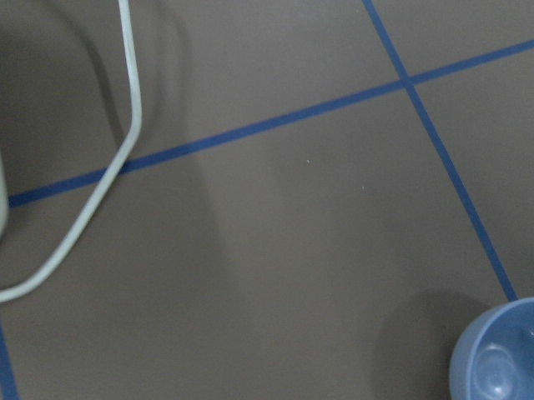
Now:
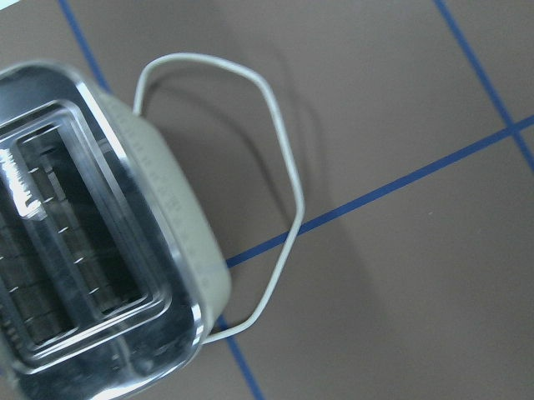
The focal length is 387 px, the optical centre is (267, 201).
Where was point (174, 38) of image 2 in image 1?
out of view
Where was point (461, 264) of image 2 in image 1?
[249, 266]
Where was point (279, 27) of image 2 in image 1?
out of view
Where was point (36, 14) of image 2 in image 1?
out of view
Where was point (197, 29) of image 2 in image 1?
out of view
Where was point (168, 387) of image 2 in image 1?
out of view
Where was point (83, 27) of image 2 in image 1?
out of view
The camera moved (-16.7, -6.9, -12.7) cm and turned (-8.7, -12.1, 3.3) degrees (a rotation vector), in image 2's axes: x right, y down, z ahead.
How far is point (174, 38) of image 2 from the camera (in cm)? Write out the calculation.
In image 1: out of view, so can't triangulate
Depth ≈ 46.8 cm
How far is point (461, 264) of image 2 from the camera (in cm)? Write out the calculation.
In image 1: (249, 266)
Lens distortion: small
With the camera's turn undone = (249, 266) rotated by (8.7, 12.1, -3.3) degrees = (333, 205)
Shift in x = 333 - 461 = -128 px
Pixels from centre = 333 - 267 = 66 px
Depth = (focal length × move right - pixels from centre × move ahead) / shift = (387 × (-16.7) - 66 × (-12.7)) / (-128) = (-6462.9 - (-838.2)) / (-128) = -5624.7 / (-128) = 43.9 cm
